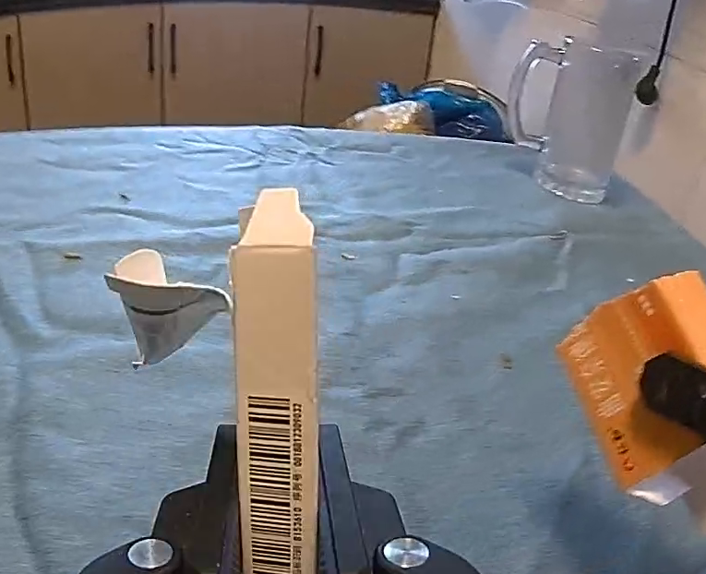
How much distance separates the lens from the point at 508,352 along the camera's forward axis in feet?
1.035

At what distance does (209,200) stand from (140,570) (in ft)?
1.193

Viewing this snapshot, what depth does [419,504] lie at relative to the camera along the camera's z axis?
22.1cm

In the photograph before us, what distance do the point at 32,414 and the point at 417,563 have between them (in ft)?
0.687

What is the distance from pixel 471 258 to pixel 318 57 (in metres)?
1.157

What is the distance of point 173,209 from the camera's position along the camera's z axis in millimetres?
392

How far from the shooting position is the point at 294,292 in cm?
8.1

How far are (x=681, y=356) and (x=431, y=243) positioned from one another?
0.261 meters

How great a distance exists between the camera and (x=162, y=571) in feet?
0.229

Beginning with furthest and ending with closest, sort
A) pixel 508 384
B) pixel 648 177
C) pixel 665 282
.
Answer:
pixel 648 177, pixel 508 384, pixel 665 282

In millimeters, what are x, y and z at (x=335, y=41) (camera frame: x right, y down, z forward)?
(-32, -634, 1375)

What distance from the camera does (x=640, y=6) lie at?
0.688 meters

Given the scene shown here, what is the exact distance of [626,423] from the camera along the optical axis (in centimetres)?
17.1

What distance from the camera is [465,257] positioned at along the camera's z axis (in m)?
0.395

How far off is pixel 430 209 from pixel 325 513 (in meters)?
0.382

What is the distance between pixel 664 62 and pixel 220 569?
83.6cm

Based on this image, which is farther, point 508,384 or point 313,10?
point 313,10

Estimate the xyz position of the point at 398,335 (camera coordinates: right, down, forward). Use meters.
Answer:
(0.025, 0.027, 0.312)

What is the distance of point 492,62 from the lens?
1151 mm

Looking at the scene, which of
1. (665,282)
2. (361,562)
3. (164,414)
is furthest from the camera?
(164,414)

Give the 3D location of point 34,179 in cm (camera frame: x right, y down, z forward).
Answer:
(-25.8, -9.0, 40.5)

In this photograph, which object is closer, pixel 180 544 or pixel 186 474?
pixel 180 544

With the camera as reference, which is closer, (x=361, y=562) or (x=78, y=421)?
(x=361, y=562)
